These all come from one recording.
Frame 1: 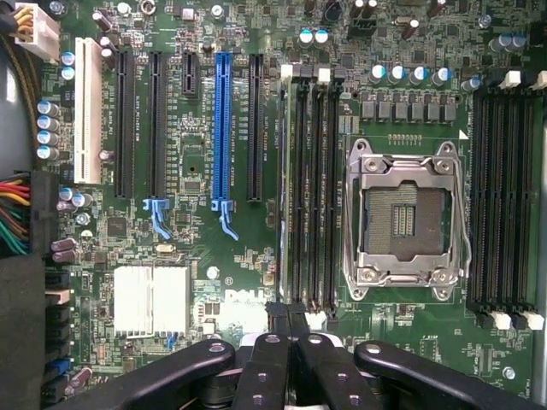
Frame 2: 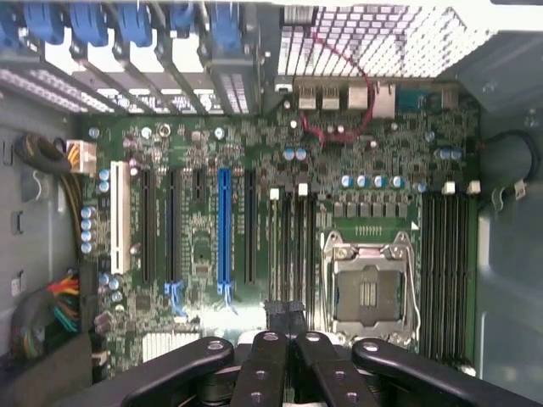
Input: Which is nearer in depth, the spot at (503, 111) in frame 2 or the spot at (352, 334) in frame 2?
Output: The spot at (503, 111) in frame 2 is closest.
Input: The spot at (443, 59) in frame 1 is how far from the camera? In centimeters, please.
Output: Approximately 21.7 cm.
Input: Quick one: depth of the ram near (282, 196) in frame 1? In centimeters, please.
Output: Its depth is about 21.5 cm.
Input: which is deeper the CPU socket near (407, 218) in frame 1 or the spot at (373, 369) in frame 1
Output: The CPU socket near (407, 218) in frame 1 is the more distant one.
